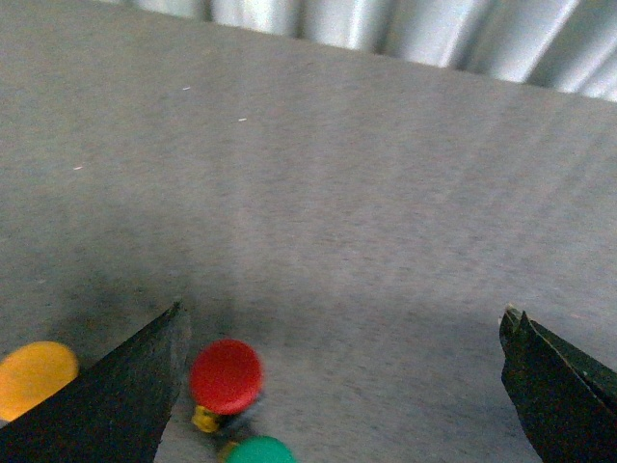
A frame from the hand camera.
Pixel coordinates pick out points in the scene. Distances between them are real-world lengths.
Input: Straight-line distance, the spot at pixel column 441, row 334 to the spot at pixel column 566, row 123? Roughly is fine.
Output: Approx. 0.41 m.
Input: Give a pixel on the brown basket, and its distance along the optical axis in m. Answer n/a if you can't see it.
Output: n/a
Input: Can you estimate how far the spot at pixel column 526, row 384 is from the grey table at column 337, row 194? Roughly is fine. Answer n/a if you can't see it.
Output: Approx. 0.31 m.
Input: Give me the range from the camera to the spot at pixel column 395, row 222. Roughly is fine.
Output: Approx. 0.37 m.
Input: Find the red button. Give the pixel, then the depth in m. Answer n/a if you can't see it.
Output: column 225, row 375, 0.19 m
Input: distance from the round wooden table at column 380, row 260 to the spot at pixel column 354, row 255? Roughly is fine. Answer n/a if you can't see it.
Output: n/a
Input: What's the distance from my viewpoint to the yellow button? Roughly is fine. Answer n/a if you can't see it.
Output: Approx. 0.19 m.
